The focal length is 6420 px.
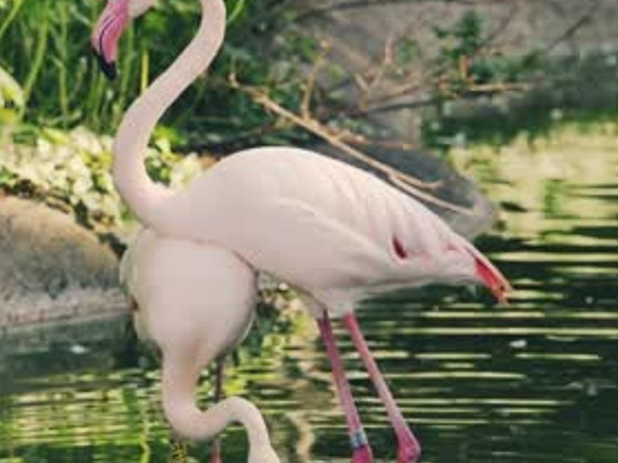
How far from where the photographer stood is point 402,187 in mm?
27203

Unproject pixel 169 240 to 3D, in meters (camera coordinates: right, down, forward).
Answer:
(-0.37, 0.02, 16.84)

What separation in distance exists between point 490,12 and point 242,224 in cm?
2421

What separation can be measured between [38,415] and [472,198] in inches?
329

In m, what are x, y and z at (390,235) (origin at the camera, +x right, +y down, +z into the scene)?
(0.22, 0.01, 16.95)

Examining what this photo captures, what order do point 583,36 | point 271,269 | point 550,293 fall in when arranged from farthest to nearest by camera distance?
point 583,36 > point 550,293 > point 271,269

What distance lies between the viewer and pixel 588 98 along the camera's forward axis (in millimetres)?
39177

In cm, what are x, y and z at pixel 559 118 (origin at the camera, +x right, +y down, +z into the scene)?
(145, -66, 3727)

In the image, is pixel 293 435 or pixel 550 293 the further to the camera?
pixel 550 293

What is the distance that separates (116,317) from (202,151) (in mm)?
3348

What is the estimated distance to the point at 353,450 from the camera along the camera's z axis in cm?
1725

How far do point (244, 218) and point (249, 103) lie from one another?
12.0 meters

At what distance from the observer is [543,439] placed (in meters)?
18.9

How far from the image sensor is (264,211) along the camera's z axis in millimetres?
16645

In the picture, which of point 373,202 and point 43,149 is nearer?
point 373,202

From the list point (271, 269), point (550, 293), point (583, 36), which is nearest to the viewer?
point (271, 269)

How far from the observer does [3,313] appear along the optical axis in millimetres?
23783

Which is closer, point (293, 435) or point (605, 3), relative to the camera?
point (293, 435)

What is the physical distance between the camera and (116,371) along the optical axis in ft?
71.7

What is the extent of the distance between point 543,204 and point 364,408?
920cm

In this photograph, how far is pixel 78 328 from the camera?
2387 centimetres

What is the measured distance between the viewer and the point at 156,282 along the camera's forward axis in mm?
16757

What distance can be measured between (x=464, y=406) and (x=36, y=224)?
4.90 m
